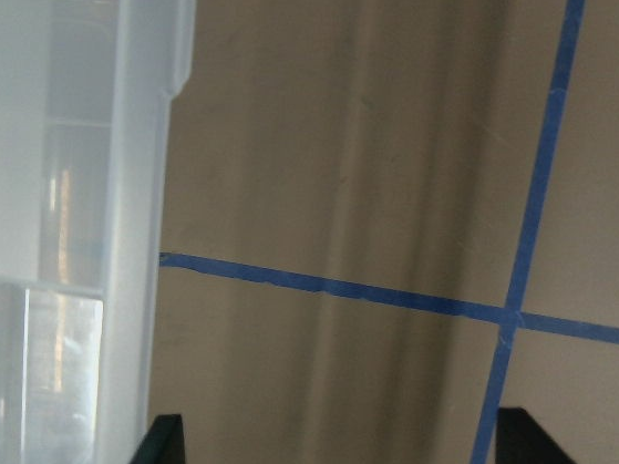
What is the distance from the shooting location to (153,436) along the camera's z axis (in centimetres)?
13.0

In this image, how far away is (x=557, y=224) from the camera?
1.005ft

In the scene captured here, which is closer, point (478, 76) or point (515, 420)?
point (515, 420)

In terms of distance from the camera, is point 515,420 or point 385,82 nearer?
point 515,420

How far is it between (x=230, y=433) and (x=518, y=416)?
0.799 feet

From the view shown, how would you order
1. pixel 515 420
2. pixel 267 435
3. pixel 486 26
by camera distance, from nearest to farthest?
pixel 515 420 < pixel 486 26 < pixel 267 435

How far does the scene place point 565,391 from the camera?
0.32 metres

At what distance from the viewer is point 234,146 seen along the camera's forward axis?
31.0 centimetres

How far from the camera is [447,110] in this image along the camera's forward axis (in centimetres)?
30.0

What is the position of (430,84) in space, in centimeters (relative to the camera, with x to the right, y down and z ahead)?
(6.9, -8.5, 29.9)

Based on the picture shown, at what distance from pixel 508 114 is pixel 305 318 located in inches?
6.73

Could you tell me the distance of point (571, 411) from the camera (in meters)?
0.32

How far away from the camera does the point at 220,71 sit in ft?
1.00

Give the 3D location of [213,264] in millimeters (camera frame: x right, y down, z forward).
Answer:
(-61, 20, 321)

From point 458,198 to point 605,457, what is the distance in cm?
19.1

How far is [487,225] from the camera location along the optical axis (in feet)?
1.01

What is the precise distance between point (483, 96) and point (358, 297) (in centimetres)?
13.9

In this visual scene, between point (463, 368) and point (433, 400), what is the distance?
0.092 ft

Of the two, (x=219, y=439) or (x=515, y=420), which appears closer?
(x=515, y=420)

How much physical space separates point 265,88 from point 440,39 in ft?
0.34

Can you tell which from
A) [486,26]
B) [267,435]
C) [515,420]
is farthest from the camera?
[267,435]

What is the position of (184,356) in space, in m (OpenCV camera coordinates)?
(-0.081, 0.081, 0.332)

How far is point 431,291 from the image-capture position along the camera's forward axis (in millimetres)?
316
